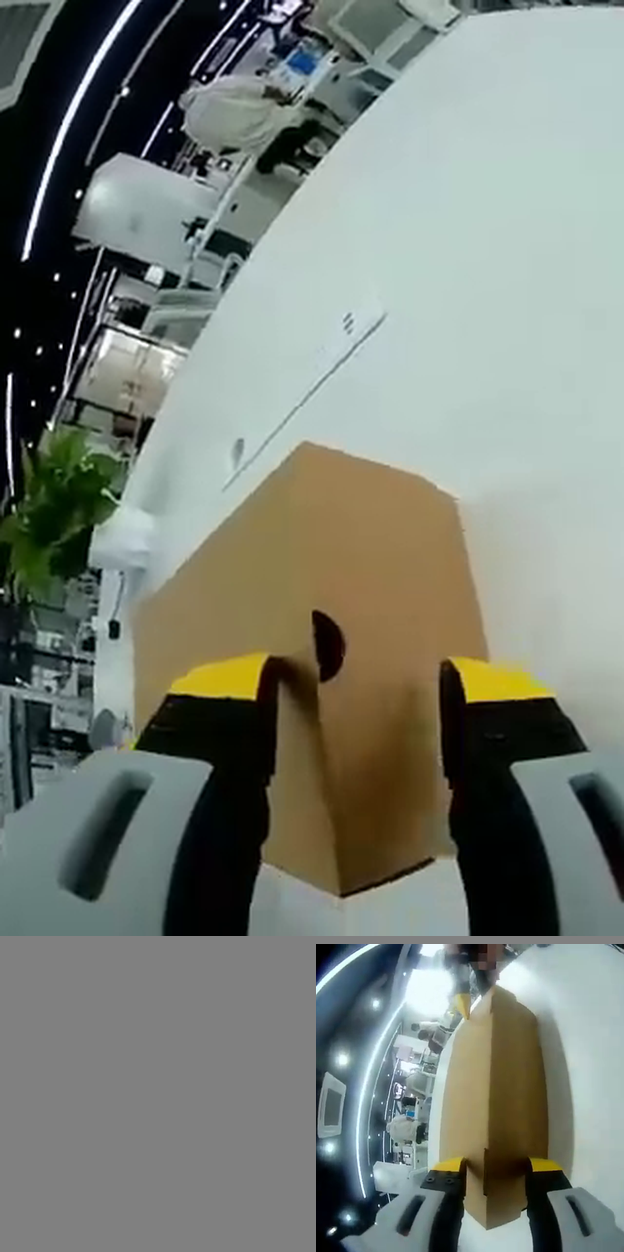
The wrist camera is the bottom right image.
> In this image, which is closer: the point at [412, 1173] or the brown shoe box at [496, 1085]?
The nearer one is the brown shoe box at [496, 1085].
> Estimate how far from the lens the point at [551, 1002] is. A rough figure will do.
Depth: 15 cm.
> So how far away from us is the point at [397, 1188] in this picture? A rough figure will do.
It's roughly 352 cm from the lens.
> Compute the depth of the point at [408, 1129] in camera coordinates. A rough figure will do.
Looks like 219 cm.
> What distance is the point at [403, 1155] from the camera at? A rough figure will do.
About 425 cm.
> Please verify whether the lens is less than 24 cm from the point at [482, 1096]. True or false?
true
